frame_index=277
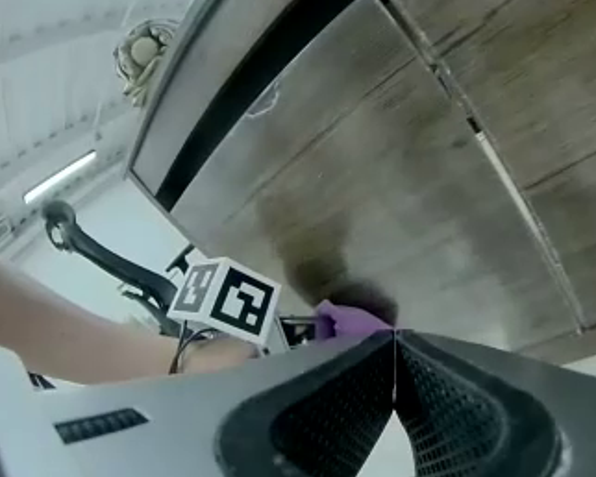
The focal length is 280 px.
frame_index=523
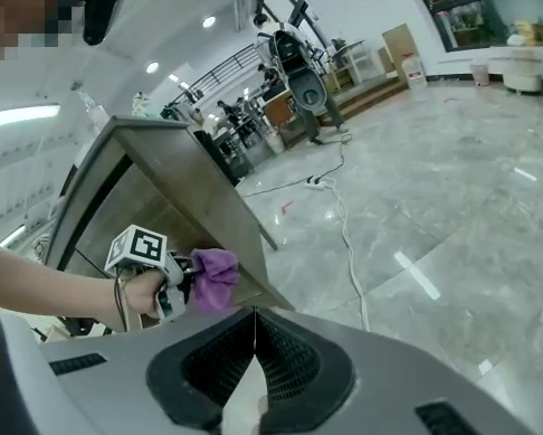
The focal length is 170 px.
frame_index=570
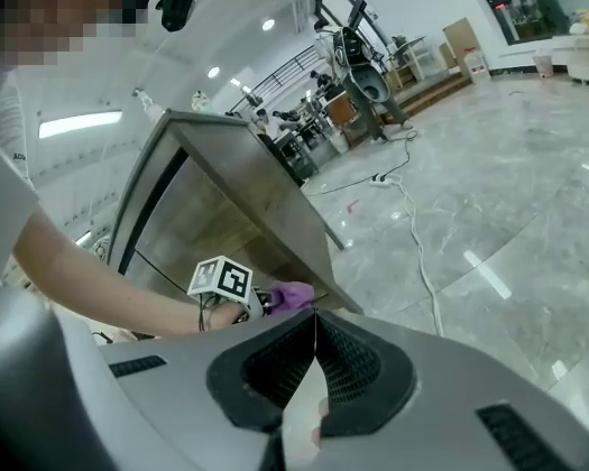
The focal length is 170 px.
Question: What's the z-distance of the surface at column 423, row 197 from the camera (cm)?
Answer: 69.0

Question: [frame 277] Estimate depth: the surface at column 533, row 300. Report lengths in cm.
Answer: 23.8

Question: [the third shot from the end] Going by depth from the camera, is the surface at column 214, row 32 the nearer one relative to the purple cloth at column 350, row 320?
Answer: Yes.

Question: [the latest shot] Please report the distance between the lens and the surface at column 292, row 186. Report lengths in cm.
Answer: 68.1

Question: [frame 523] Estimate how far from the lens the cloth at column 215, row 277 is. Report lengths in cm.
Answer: 33.0

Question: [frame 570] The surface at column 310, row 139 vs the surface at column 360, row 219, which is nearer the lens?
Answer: surface at column 360, row 219

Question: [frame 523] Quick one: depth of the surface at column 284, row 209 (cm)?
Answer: 121.0

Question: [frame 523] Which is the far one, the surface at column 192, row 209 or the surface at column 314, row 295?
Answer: surface at column 314, row 295

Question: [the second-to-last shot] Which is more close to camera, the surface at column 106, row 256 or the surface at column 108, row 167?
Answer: surface at column 108, row 167

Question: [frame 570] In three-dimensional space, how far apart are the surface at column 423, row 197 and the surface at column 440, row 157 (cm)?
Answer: 41.8

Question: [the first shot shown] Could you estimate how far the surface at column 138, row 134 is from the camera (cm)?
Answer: 32.2

